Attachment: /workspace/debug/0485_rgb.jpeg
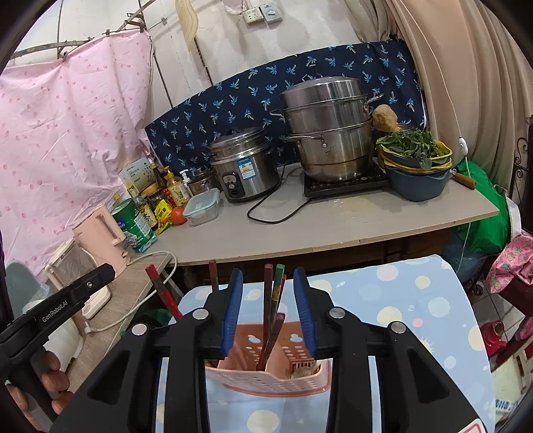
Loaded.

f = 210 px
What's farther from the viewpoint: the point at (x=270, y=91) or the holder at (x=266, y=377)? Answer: The point at (x=270, y=91)
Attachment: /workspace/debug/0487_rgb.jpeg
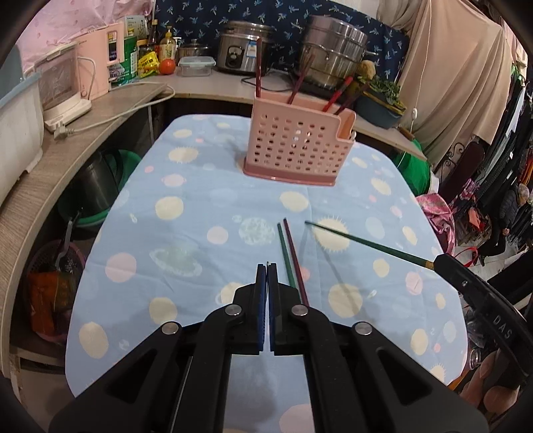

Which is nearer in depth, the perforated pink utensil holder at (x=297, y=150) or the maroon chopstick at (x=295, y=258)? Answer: The maroon chopstick
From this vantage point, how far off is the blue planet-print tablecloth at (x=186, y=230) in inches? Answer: 10.6 inches
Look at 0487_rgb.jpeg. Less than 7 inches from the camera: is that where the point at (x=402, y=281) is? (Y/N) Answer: N
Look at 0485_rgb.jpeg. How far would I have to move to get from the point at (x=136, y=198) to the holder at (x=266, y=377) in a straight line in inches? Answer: 36.6 inches
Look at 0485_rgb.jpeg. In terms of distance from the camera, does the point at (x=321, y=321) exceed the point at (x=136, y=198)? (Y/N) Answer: N
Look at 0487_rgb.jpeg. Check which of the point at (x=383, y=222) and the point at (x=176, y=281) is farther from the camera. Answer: The point at (x=383, y=222)
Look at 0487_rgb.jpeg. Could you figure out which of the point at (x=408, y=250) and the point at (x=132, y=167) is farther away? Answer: The point at (x=132, y=167)
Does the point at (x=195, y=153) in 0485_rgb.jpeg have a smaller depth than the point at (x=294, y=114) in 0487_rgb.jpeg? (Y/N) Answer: N
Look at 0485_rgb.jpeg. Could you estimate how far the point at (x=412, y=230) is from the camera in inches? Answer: 16.1 inches
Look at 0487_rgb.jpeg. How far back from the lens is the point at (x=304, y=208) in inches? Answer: 13.4 inches
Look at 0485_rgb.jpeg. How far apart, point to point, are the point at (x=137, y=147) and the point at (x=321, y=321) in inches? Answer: 49.2 inches
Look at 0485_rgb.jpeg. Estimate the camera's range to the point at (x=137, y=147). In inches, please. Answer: 37.2 inches
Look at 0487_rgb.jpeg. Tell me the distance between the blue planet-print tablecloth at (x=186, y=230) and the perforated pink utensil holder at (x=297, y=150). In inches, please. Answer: 8.5 inches
